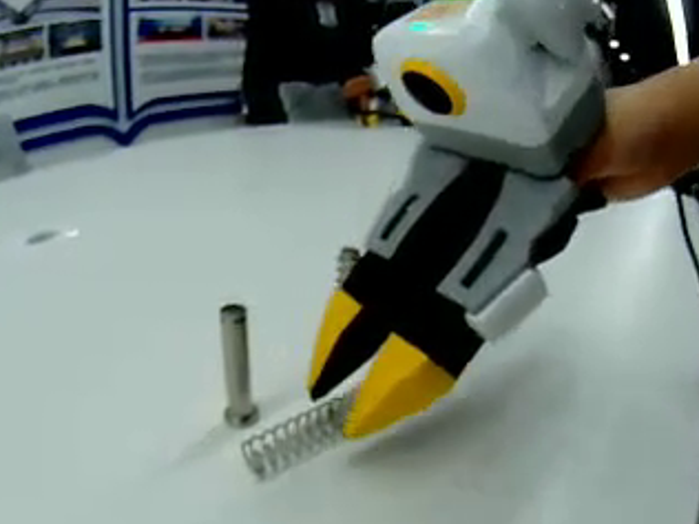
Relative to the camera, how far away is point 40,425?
0.188 meters

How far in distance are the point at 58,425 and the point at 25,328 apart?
0.399 ft

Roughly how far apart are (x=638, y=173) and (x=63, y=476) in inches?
11.45

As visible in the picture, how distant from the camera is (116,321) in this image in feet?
0.933

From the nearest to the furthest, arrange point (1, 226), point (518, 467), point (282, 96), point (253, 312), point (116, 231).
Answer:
point (518, 467)
point (253, 312)
point (116, 231)
point (1, 226)
point (282, 96)

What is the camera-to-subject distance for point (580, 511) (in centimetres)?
16.6

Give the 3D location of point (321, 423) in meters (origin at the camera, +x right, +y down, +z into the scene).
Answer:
(-0.012, 0.072, 0.202)

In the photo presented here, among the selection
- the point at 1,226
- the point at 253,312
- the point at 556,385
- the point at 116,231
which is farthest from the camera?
the point at 1,226

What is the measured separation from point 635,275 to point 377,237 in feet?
1.274

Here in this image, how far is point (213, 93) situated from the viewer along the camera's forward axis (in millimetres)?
2423

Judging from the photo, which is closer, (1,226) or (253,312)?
(253,312)

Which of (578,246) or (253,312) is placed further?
(578,246)

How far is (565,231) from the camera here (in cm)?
17.1

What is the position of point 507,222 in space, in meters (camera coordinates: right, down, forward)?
(0.059, -0.017, 0.171)

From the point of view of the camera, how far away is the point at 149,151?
3.151 feet

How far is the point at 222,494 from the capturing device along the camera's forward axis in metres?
0.166

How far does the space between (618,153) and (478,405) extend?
5.68 inches

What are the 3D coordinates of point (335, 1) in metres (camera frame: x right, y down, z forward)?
(-0.026, -0.931, 1.472)

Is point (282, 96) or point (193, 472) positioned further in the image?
point (282, 96)

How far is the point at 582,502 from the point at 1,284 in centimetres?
45.9

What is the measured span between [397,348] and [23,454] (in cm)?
18.0

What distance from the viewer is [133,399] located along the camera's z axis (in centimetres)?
21.5

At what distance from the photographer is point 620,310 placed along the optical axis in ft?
1.184
